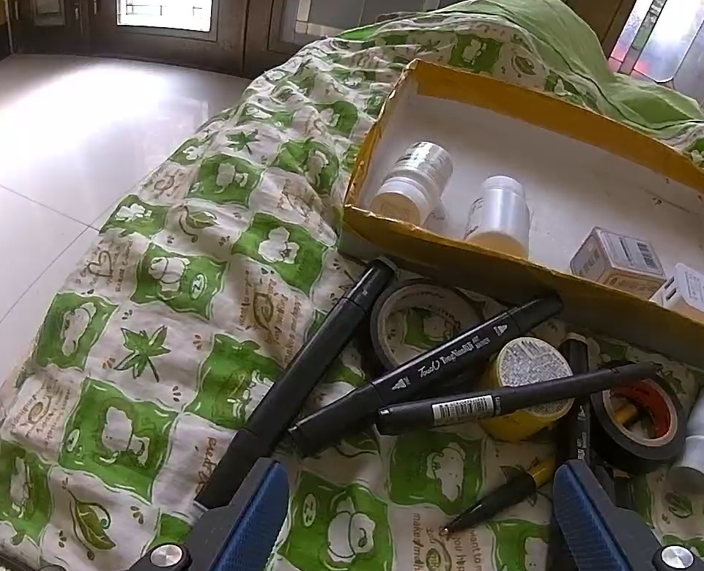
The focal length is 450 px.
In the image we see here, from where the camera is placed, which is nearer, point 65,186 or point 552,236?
point 552,236

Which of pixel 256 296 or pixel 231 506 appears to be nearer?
pixel 231 506

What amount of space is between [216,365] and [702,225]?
15.51 inches

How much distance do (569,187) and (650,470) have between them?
0.735 ft

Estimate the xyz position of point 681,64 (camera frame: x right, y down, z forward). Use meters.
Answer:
(0.806, -0.619, 0.829)

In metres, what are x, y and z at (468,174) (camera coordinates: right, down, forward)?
(0.079, -0.079, 0.300)

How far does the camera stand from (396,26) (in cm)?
40.6

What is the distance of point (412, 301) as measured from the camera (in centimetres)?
21.6

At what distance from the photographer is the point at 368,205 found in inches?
10.32

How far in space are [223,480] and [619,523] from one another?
0.122m

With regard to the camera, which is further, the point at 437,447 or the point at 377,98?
the point at 377,98

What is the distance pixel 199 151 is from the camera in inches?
11.17

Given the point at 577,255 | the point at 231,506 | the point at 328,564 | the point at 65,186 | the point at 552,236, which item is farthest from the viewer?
the point at 65,186

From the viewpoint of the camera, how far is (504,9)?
0.392 m

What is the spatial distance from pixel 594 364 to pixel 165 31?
5.758 feet

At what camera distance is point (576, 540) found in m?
0.079

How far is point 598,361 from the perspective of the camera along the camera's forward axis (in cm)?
21.7

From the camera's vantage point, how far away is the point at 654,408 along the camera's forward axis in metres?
0.192

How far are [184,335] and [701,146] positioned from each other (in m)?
0.501

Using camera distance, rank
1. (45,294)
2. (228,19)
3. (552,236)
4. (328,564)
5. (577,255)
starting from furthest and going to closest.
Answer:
(228,19) → (45,294) → (552,236) → (577,255) → (328,564)

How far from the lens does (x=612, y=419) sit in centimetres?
17.8

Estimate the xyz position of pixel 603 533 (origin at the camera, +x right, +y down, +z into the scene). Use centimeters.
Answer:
(4.8, 4.8, 6.8)

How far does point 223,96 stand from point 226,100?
3.8cm
